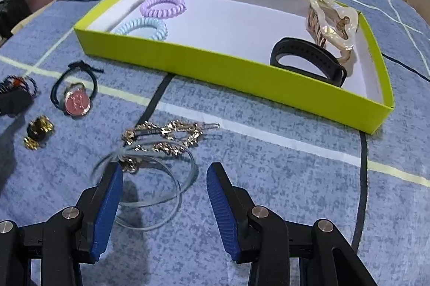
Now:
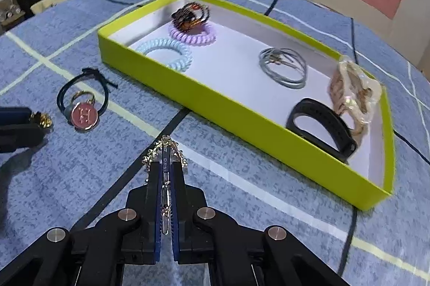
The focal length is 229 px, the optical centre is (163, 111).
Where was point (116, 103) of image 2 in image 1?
[105, 85]
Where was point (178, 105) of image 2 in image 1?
[163, 72]
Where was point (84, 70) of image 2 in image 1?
[70, 65]
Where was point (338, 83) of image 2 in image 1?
[314, 18]
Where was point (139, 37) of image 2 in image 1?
[115, 23]
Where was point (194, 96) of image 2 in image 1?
[177, 59]
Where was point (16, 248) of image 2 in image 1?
hidden
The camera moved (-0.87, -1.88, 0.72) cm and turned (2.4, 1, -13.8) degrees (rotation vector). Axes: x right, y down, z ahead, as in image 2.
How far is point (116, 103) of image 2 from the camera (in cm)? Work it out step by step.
In image 1: (105, 85)
Lens distortion: small
Corrected for the turn = (105, 85) rotated by (-2.4, -1, 13.8) degrees = (108, 81)
Parallax in y = 81 - 103 = -22 px
Pixels from centre = 81 - 111 = -30 px
Depth = (focal length × move down - pixels from centre × move ahead) / parallax = (229 × (-1.88) - (-30) × 0.72) / (-22) = (-430.52 - (-21.6)) / (-22) = -408.92 / (-22) = 18.6 cm
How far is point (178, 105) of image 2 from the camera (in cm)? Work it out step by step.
In image 1: (163, 72)
Lens distortion: small
Corrected for the turn = (163, 72) rotated by (-2.4, -1, 13.8) degrees = (167, 82)
Parallax in y = 82 - 105 = -23 px
Pixels from centre = 82 - 111 = -29 px
Depth = (focal length × move down - pixels from centre × move ahead) / parallax = (229 × (-1.88) - (-29) × 0.72) / (-23) = (-430.52 - (-20.88)) / (-23) = -409.64 / (-23) = 17.8 cm
